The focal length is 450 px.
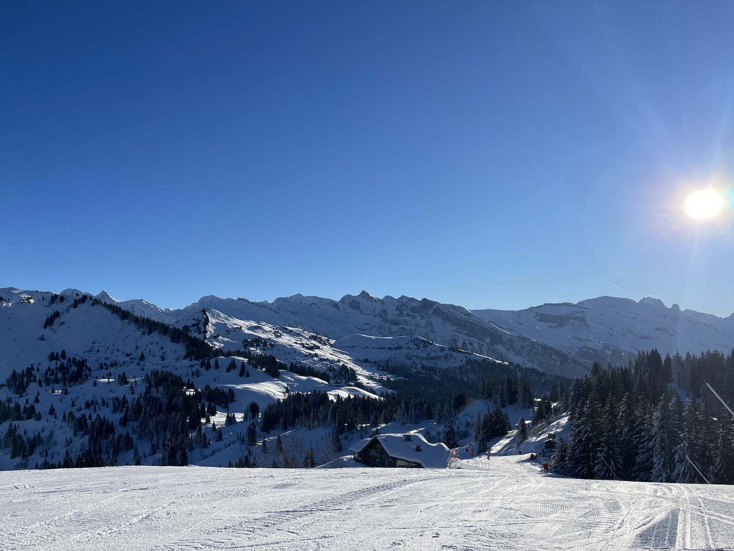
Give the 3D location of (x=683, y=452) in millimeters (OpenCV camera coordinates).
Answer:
(25538, 14491, 38983)

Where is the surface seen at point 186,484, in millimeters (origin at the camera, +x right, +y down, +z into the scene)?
(-5187, 5977, 12537)

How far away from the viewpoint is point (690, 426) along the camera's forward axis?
40421mm

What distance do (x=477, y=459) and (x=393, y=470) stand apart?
51938 mm

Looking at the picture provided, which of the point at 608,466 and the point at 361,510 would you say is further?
the point at 608,466

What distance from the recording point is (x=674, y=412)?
4210cm

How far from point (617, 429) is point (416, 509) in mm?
41499

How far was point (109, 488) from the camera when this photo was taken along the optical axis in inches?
457

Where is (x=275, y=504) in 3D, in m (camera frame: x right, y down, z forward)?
(-2.05, 5.05, 9.80)

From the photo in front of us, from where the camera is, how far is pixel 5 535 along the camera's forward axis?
22.6 feet

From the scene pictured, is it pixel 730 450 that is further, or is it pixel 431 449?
pixel 431 449

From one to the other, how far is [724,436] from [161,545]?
47108 millimetres

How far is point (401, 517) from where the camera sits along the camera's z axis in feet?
28.6

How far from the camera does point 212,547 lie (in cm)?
647

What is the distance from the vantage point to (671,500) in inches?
424

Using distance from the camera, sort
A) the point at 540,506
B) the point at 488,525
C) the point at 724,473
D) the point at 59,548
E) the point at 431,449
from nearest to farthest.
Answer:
the point at 59,548 → the point at 488,525 → the point at 540,506 → the point at 724,473 → the point at 431,449

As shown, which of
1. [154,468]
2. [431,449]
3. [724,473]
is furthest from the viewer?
[431,449]

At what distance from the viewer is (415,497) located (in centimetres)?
1096

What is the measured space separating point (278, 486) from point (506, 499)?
237 inches

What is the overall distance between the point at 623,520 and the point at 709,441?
40223mm

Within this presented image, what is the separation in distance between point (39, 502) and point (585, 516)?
11.3m

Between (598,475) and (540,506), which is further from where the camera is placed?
(598,475)

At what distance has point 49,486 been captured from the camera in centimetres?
1182
